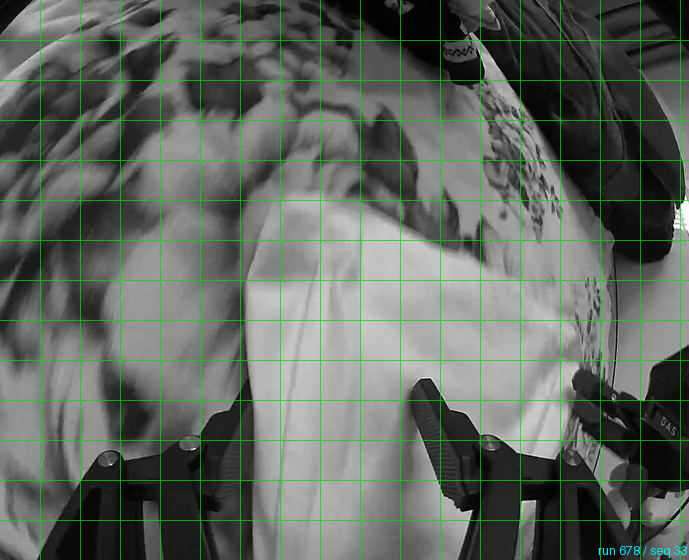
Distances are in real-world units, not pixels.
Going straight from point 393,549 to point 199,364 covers 14.0 centimetres.
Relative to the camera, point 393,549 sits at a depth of 11.0 centimetres.
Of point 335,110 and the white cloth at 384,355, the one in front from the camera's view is the white cloth at 384,355.
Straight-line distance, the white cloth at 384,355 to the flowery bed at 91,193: 15.1 centimetres.
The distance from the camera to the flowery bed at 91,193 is 8.9 centimetres.
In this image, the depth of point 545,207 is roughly 30.6 centimetres.
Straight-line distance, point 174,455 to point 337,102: 19.7 centimetres.
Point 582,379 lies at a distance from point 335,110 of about 28.4 centimetres.
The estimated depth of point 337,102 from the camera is 16.7 centimetres.
